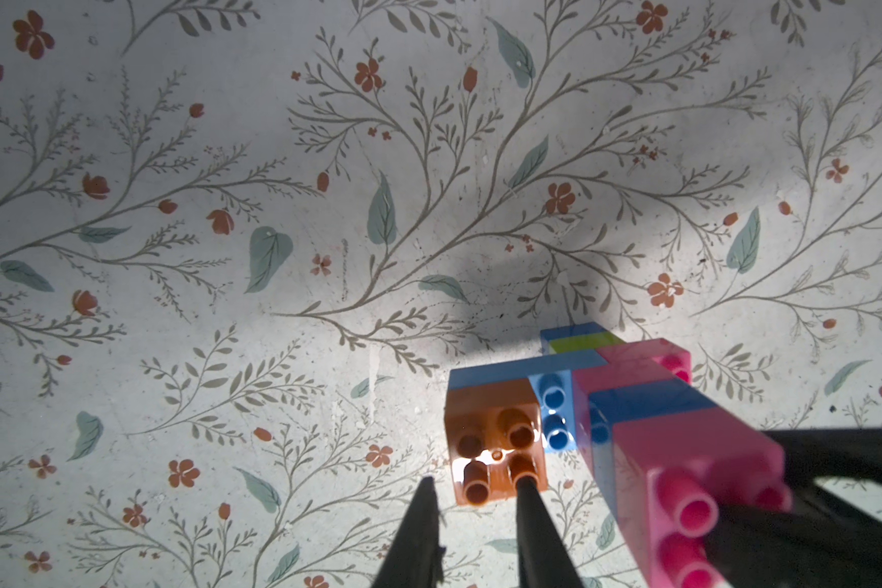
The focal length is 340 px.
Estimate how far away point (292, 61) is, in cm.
15.7
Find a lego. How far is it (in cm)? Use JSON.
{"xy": [492, 415], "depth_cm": 11.2}
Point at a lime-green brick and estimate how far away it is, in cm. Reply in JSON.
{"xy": [574, 344], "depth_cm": 15.6}
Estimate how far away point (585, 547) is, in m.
0.211
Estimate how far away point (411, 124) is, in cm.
16.5
